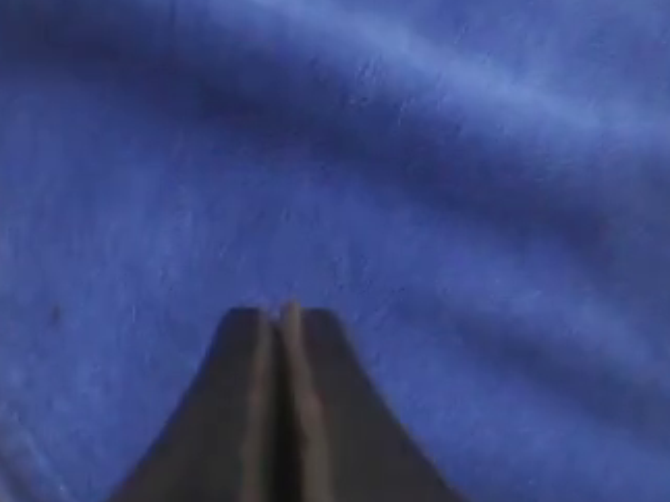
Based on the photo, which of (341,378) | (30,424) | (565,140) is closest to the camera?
(341,378)

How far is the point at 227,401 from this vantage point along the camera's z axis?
0.311 ft

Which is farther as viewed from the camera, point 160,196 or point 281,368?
point 160,196

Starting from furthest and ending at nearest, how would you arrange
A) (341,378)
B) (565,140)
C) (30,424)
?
(565,140)
(30,424)
(341,378)

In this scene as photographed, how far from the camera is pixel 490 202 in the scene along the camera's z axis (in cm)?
20.6

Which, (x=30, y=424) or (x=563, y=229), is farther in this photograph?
(x=563, y=229)

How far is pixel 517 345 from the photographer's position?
0.21 metres

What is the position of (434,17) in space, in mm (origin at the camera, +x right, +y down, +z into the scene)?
(20, -47, 205)

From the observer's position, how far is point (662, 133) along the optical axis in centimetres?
22.2

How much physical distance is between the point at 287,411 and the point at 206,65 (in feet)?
0.34

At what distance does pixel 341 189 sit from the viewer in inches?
7.75

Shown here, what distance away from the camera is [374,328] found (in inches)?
7.80

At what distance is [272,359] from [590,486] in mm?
126

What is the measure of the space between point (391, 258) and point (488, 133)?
0.03 metres

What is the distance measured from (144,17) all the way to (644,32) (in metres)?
0.11

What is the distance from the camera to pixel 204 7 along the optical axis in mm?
182

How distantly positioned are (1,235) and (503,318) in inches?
3.83

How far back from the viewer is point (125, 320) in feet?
0.59

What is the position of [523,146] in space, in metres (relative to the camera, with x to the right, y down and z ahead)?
(0.037, -0.021, 0.205)

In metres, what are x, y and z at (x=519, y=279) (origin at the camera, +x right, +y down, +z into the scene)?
(0.036, 0.005, 0.209)

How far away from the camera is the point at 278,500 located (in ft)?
0.32

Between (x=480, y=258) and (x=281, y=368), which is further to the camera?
(x=480, y=258)

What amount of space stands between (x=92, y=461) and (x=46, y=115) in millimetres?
60
